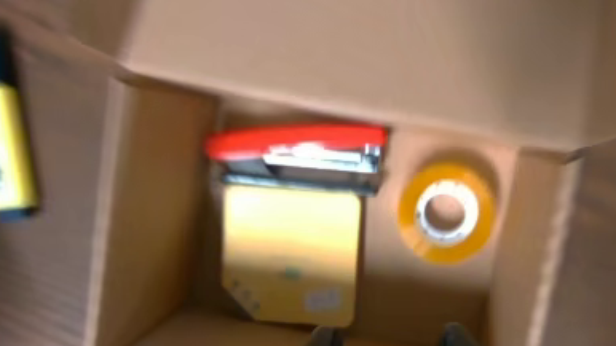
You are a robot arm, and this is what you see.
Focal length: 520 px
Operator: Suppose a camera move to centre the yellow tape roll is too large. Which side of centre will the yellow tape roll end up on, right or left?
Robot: left
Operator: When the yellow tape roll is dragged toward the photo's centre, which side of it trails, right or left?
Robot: right
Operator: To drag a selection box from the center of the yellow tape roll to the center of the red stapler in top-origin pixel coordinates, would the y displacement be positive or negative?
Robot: negative
